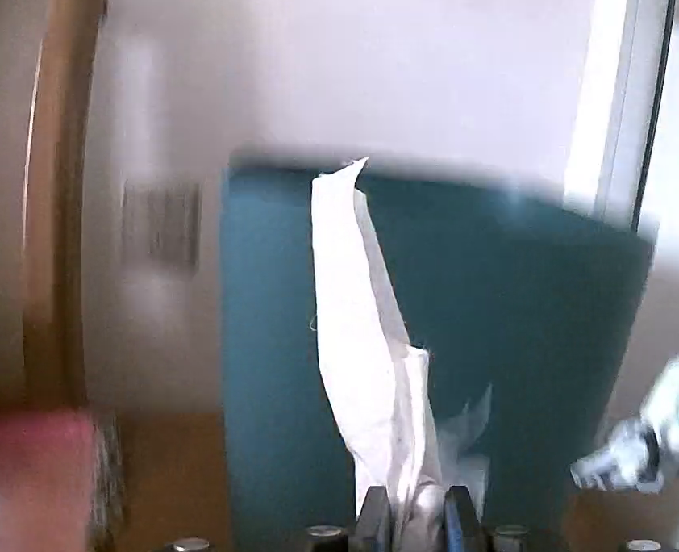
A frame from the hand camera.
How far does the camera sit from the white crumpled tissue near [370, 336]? About 132 mm
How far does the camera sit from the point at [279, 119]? About 586 mm
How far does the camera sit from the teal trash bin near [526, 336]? About 261 mm
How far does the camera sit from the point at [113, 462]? About 501 mm
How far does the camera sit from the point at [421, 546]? About 118 mm
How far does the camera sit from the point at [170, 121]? About 568 mm
